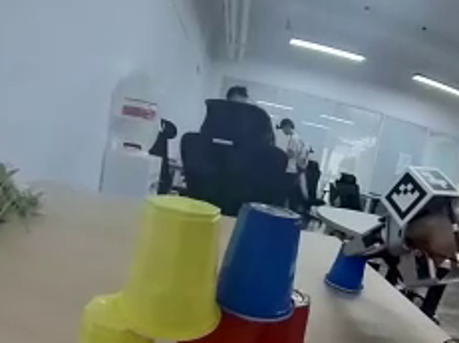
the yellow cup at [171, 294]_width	49 mm.
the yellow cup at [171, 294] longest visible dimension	82 mm.
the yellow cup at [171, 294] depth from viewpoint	165 mm.
